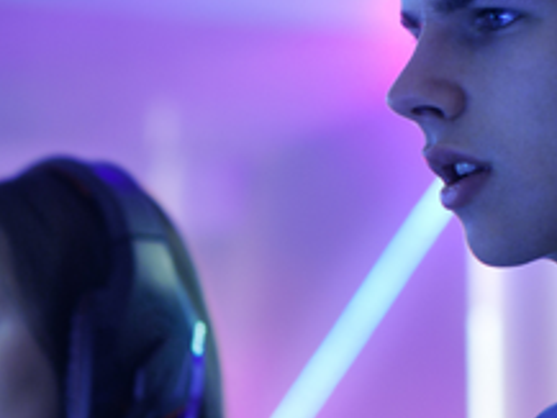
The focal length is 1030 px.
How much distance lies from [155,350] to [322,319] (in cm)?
149

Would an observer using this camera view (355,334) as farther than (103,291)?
Yes

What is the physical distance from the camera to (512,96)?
68 centimetres

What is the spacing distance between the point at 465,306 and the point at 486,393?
251 mm

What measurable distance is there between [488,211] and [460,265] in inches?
83.5

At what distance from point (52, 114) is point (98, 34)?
234 millimetres

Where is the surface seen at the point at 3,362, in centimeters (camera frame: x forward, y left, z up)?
(124, 33, -19)

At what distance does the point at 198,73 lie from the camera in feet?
8.49

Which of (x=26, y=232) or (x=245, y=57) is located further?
(x=245, y=57)

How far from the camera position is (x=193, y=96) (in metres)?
2.56

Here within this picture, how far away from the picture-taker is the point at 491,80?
687mm

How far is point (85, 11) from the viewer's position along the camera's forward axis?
2.51m

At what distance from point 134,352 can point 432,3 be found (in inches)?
22.5

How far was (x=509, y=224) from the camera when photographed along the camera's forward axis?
0.68 m

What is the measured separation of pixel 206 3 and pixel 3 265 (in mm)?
1476

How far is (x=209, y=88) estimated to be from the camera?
8.51ft

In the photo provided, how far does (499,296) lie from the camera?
9.22ft

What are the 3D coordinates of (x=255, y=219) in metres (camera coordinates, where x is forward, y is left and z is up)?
(2.58, 0.06, -0.03)

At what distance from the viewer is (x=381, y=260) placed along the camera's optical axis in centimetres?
268

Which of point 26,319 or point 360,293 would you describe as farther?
point 360,293

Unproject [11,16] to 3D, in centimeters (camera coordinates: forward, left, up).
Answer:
(245, 62, 45)
